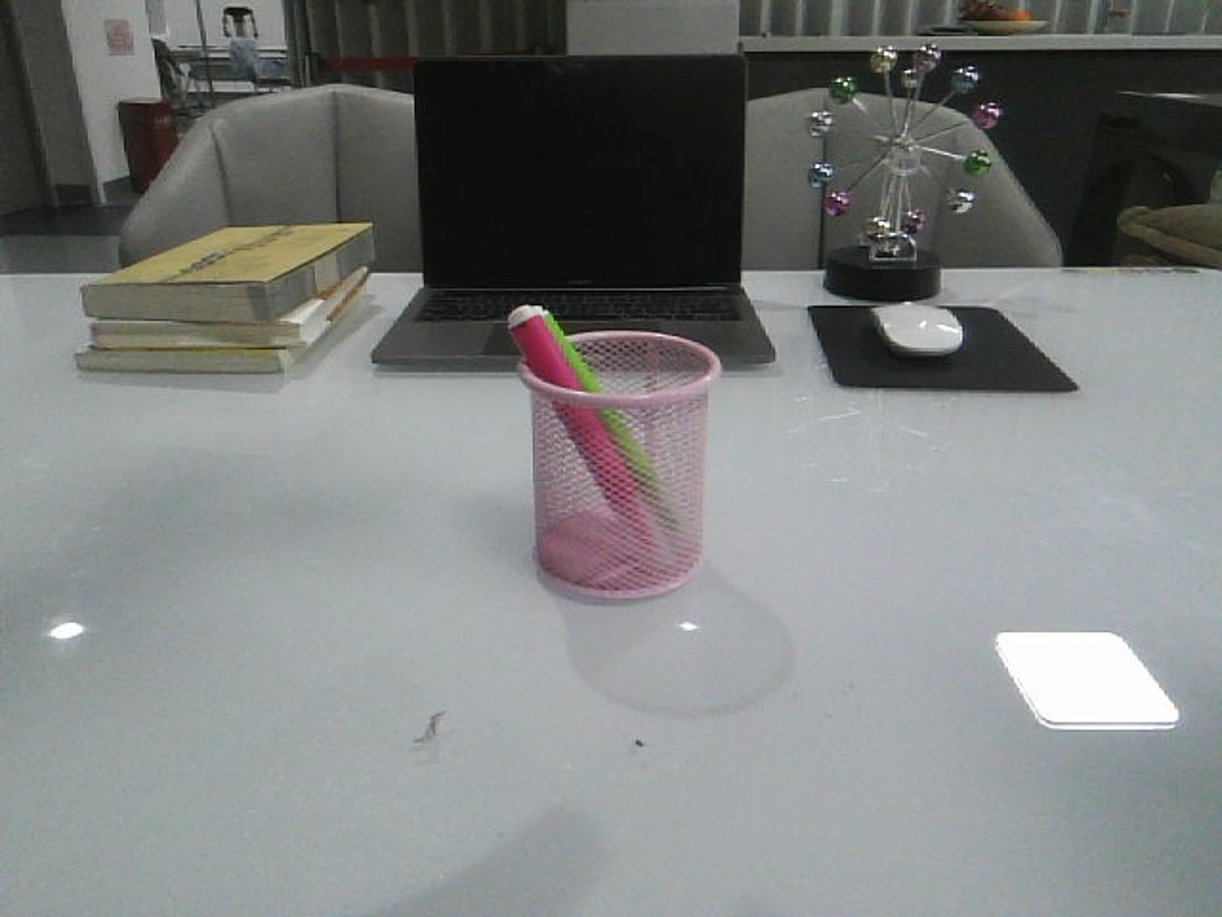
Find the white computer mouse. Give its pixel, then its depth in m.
(917, 329), 0.705 m
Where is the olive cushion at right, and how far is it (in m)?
(1192, 230), 1.557 m
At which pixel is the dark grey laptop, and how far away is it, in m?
(610, 191), 0.866 m
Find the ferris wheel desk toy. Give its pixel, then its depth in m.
(886, 262), 0.878 m
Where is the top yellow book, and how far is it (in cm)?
(251, 281), 68.0 cm
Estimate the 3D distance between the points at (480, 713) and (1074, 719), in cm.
22.2
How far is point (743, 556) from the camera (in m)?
0.459
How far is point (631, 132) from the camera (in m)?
0.853
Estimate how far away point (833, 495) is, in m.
0.516
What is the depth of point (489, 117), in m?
0.855
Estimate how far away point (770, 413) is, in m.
0.632
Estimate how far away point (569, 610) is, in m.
0.419
